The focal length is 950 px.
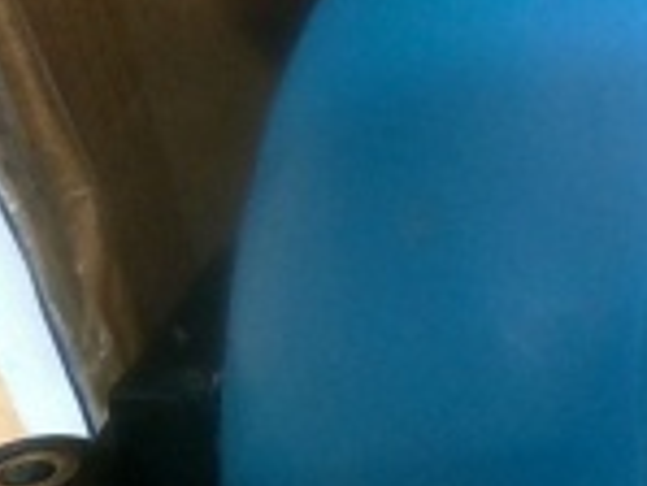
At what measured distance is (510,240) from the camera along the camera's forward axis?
0.061m

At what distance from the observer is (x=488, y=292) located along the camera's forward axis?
2.38 inches

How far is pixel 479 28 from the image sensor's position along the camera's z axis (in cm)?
6.4

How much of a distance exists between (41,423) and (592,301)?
279 mm

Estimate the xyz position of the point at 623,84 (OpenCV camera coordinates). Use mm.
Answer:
(20, -11, 60)

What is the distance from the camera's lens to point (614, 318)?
0.058 m

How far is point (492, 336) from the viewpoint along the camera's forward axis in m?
0.060

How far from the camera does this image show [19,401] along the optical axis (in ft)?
1.019

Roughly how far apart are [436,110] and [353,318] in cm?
1.5

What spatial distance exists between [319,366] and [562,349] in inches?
0.66

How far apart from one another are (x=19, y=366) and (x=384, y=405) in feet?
0.857

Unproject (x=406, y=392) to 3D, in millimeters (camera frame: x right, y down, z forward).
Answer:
(6, 10, 62)

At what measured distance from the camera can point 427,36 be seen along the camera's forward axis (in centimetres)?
6.6

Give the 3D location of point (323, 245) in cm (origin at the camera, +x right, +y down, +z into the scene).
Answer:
(0.0, 0.0, 6.7)

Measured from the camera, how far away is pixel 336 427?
6.4 centimetres

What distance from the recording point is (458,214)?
0.062m
